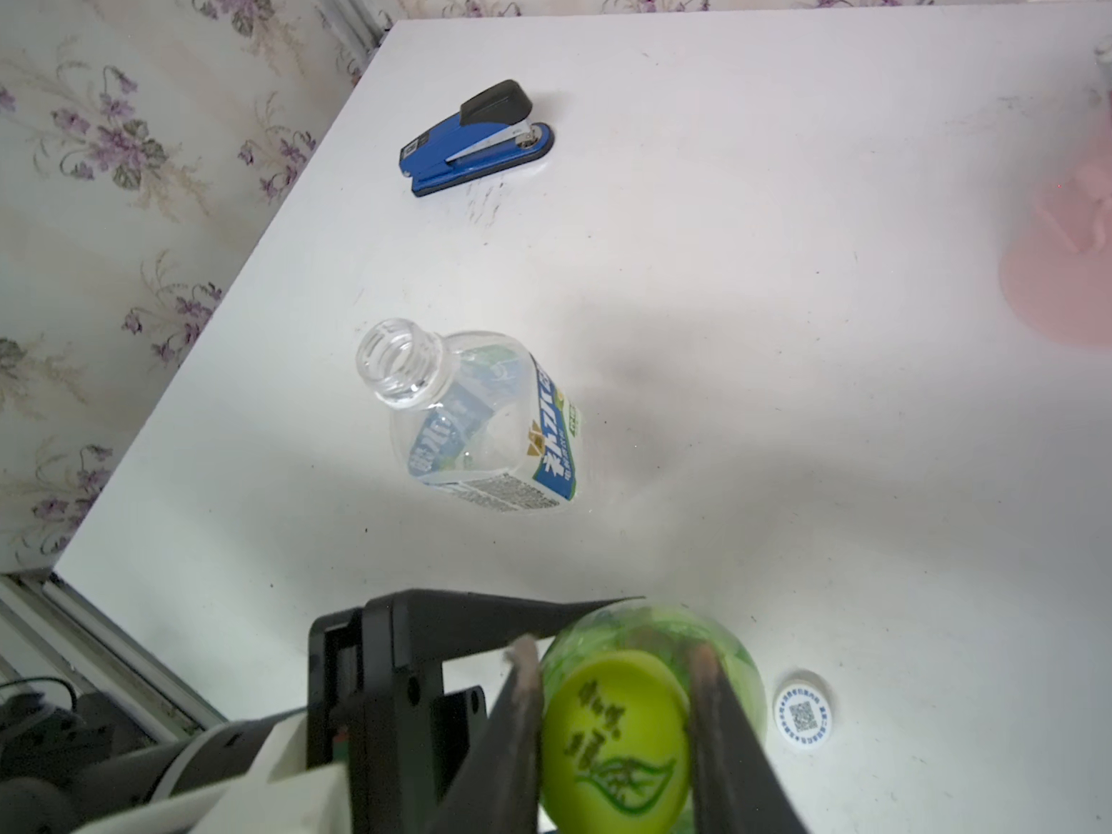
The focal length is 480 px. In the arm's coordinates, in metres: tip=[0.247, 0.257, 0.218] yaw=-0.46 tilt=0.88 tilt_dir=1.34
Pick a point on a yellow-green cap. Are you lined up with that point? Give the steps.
Yellow-green cap: pixel (615, 742)
Where the gripper would land if lowered straight down: (616, 676)
Error right in the image ≈ 0.004 m
Error up in the image ≈ -0.008 m
Image right, in the arm's axes = (cos(yaw), sin(yaw)) = (cos(-0.46), sin(-0.46)) = (0.896, -0.444)
Image up, in the arm's axes = (-sin(yaw), cos(yaw)) = (0.444, 0.896)
Move = error right × image right + error up × image up = 0.004 × (0.896, -0.444) + (-0.008) × (0.444, 0.896) = (0.000, -0.009) m
New position = tip + move = (0.247, 0.257) + (0.000, -0.009) = (0.247, 0.248) m
Length of the move = √(0.000² + (-0.009)²) = 0.009 m
Lined up (within 0.02 m)? 0.009 < 0.02, so yes
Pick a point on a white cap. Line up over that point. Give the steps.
White cap: pixel (803, 717)
Where the gripper would land if lowered straight down: (616, 676)
Error right in the image ≈ 0.046 m
Error up in the image ≈ -0.039 m
Image right, in the arm's axes = (cos(yaw), sin(yaw)) = (cos(-0.46), sin(-0.46)) = (0.896, -0.444)
Image up, in the arm's axes = (-sin(yaw), cos(yaw)) = (0.444, 0.896)
Move = error right × image right + error up × image up = 0.046 × (0.896, -0.444) + (-0.039) × (0.444, 0.896) = (0.024, -0.055) m
New position = tip + move = (0.247, 0.257) + (0.024, -0.055) = (0.271, 0.202) m
Length of the move = √(0.024² + (-0.055)²) = 0.060 m
Lined up before moving (within 0.02 m)? 0.060 ≥ 0.02, so no
